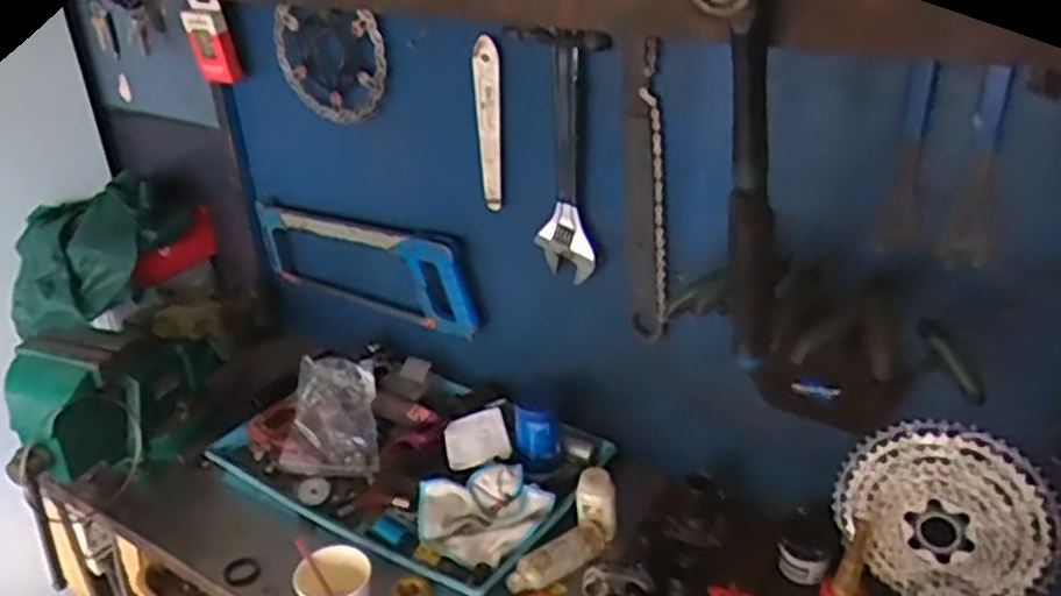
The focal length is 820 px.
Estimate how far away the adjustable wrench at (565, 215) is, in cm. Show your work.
Edges: (557, 42), (578, 285)
Actual span across the line of sight ≈ 25.8 cm
Apparent span = √((578 - 557)² + (285 - 42)²) = 244 px
Distance from the camera = focal length × actual span / apparent span = 820 × 25.8 / 244 = 86.7 cm
